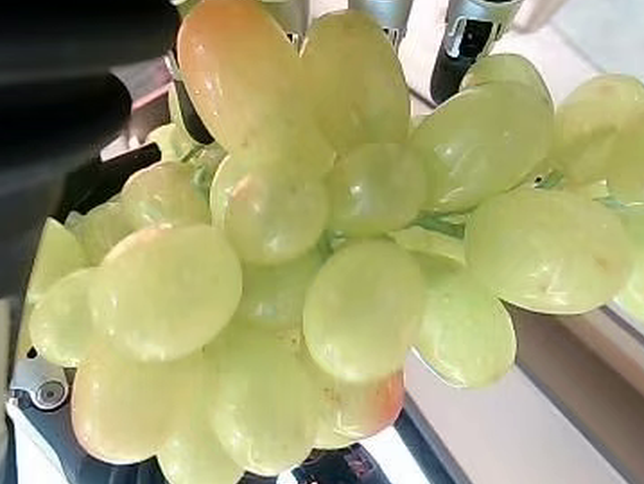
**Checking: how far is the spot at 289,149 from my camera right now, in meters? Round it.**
Roughly 0.10 meters

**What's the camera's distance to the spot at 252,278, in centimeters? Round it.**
Roughly 10 centimeters

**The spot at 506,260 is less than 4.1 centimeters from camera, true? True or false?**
False

